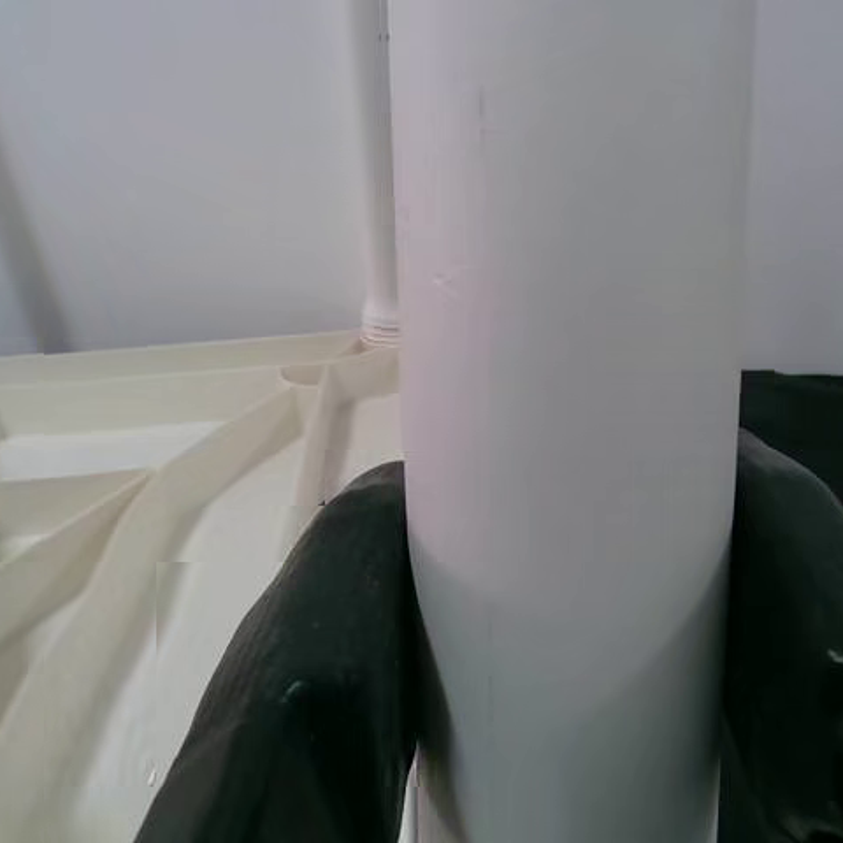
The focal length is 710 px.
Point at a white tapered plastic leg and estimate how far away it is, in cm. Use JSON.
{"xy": [569, 136], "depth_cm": 5.7}
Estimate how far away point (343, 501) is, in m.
0.072
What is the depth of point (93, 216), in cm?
48.9
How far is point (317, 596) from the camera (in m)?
0.060
